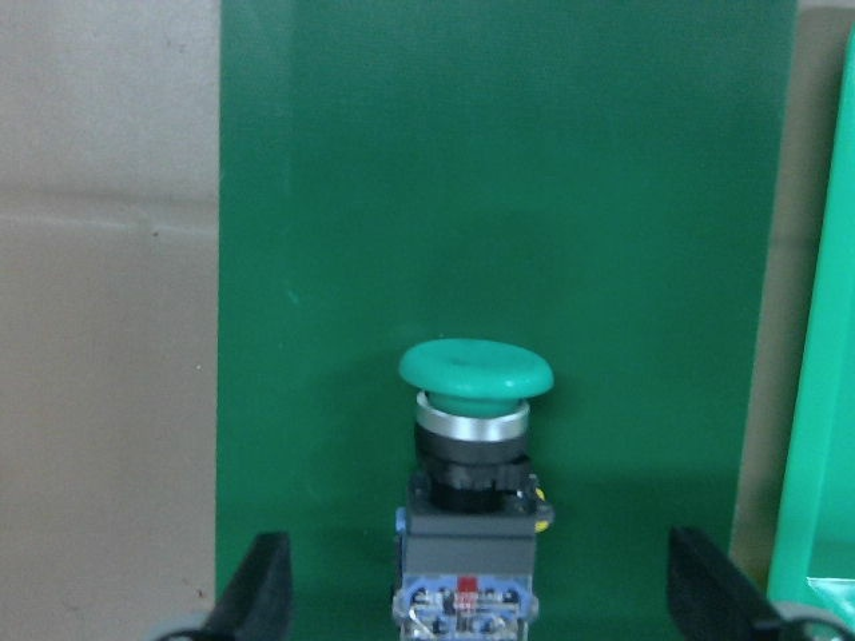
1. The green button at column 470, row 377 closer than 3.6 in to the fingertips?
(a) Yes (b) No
(a) Yes
